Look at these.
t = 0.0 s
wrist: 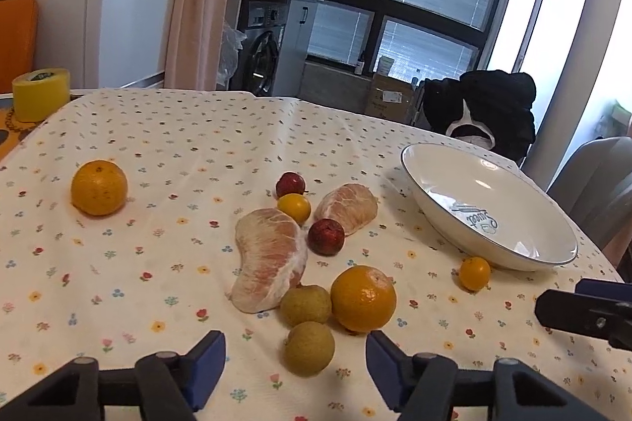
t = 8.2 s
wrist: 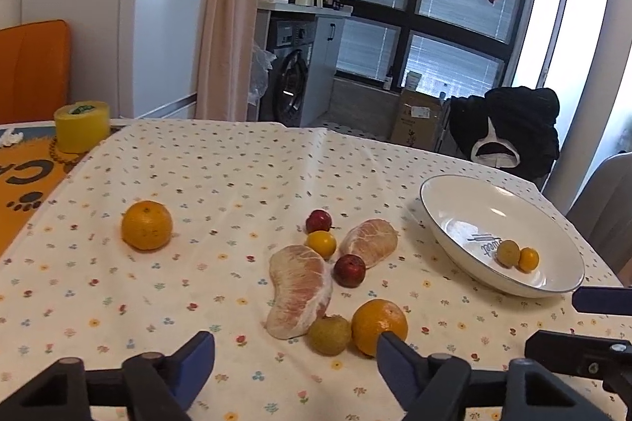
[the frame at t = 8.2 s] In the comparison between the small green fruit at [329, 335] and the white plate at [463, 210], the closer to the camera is the small green fruit.
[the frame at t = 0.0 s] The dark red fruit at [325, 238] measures 0.027 meters across.
